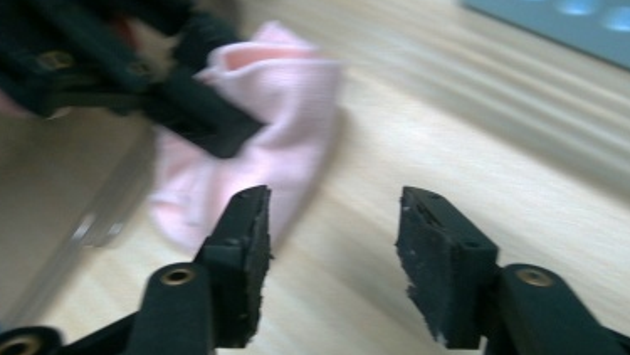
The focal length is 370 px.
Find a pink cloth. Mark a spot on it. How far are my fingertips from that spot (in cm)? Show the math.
Where the fingertips would meet: at (332, 214), depth ~ 11.2 cm
Pink cloth: at (271, 74), depth ~ 13.1 cm
Ahead = object depth - fingertip depth = 13.1 - 11.2 = 1.9 cm
Right of the fingertips ~ -2.0 cm
Down from the fingertips ~ -4.9 cm
Straight-line distance = sqrt(ahead**2 + right**2 + down**2) = sqrt(1.9**2 + (-2.0)**2 + (-4.9)**2) = 5.6 cm
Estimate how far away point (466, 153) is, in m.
0.140
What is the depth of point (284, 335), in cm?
13.7
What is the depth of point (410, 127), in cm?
14.8
